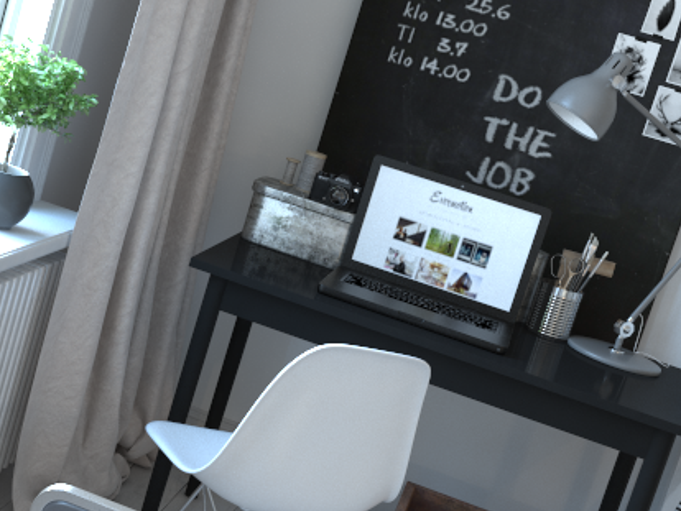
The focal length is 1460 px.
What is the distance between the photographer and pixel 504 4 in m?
3.85

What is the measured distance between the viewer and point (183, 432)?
3129mm

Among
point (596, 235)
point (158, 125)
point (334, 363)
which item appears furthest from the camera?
point (596, 235)

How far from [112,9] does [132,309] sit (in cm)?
77

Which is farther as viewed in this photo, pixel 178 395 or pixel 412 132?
pixel 412 132

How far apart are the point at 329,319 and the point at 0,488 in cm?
99

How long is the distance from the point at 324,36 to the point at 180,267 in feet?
2.49

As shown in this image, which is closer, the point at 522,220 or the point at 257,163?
the point at 522,220

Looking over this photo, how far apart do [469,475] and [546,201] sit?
0.79 meters

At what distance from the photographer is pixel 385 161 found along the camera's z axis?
11.9ft

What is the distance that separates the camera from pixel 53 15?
321 centimetres

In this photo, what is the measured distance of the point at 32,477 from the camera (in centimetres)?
349

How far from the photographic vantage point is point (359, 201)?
12.0 ft

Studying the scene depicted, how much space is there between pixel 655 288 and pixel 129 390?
1.33 metres

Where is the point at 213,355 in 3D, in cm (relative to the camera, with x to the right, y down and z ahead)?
(-36, 29, 417)

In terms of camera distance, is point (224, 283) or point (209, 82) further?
point (209, 82)

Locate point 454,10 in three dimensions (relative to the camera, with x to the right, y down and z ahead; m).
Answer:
(0.30, -0.64, 3.87)

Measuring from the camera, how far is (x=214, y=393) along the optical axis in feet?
13.0

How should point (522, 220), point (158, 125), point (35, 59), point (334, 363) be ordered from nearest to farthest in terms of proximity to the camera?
point (334, 363)
point (35, 59)
point (158, 125)
point (522, 220)

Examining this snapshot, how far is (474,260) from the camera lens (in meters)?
3.62

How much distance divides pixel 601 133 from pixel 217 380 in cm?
124

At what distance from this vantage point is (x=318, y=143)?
4.03 m

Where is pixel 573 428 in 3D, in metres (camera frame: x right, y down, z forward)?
(0.50, 0.37, 3.30)
